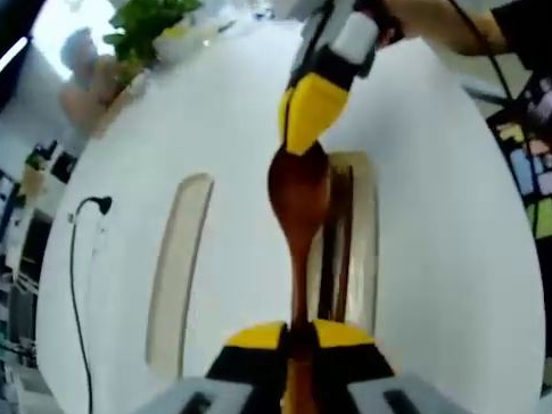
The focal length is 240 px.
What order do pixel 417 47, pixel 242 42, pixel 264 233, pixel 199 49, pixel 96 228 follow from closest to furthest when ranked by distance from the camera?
pixel 264 233 < pixel 417 47 < pixel 96 228 < pixel 242 42 < pixel 199 49

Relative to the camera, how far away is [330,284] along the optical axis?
0.168 meters

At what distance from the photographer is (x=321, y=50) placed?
0.375 feet

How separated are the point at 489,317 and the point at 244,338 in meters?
0.169

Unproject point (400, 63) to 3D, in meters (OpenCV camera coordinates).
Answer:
(0.169, -0.209, 0.260)

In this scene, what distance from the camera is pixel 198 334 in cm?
19.3

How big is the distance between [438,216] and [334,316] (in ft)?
0.374

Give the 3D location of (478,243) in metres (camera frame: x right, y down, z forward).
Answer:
(0.155, 0.027, 0.133)

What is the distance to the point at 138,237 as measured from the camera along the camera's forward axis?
295 mm

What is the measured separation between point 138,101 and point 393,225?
822mm

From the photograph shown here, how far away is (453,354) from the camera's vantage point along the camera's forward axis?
0.107m

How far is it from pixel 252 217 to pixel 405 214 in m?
0.139

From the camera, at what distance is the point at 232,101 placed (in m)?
0.354

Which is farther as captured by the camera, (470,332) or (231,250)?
(231,250)

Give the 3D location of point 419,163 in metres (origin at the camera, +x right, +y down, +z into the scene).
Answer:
(0.128, -0.041, 0.185)

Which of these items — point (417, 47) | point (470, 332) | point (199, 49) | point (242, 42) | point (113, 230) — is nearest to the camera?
point (470, 332)

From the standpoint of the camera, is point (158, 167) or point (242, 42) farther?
point (242, 42)

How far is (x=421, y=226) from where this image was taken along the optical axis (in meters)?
0.160

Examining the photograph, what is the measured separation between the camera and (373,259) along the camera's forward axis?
0.164 meters

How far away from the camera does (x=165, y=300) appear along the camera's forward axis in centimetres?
22.6

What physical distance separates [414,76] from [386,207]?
0.200 meters

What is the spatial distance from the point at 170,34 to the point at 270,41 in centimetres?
40.7

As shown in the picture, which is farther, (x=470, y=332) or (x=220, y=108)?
(x=220, y=108)
